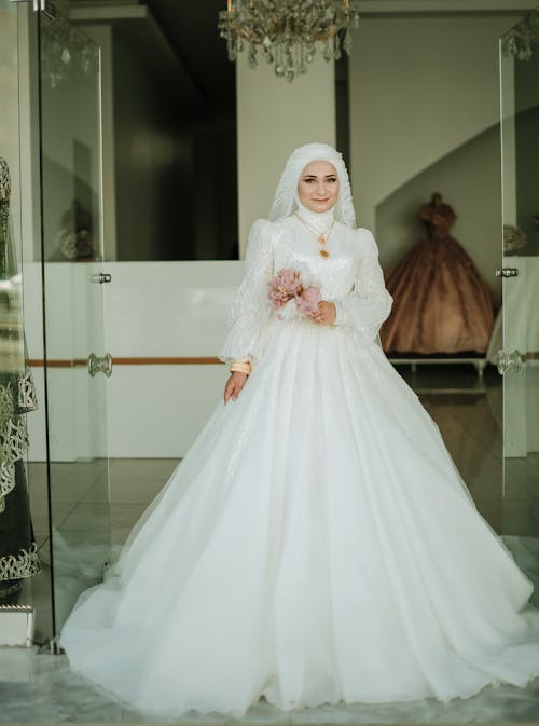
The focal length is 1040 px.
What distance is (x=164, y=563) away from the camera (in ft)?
11.0

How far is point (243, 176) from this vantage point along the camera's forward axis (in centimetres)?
688

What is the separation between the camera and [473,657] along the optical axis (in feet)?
10.3

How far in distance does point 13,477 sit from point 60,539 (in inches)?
12.1

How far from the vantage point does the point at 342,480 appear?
3193mm

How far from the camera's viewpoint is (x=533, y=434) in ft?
13.1

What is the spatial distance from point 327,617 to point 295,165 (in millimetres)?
1511

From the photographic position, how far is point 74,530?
3.68 meters

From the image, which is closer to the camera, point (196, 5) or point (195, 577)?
point (195, 577)

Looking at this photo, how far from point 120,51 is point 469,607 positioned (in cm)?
719

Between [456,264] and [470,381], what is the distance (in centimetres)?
156

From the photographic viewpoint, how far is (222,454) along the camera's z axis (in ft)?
11.0

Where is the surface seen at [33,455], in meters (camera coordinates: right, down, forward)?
(-0.96, 0.38, 4.27)

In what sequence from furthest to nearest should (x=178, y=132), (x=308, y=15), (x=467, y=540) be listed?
(x=178, y=132), (x=308, y=15), (x=467, y=540)

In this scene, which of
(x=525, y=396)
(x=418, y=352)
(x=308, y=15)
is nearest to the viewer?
(x=525, y=396)

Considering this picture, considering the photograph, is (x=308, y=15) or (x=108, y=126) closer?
(x=308, y=15)

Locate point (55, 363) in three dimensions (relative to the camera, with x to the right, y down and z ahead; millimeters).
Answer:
(-713, 0, 3475)

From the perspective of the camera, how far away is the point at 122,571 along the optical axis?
381 centimetres

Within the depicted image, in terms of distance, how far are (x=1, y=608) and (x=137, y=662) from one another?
0.67m

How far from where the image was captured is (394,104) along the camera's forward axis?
34.6 ft

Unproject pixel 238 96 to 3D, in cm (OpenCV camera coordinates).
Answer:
(-20, -174, 682)

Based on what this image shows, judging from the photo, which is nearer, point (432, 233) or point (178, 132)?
point (432, 233)

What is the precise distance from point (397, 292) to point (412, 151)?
1.62 metres
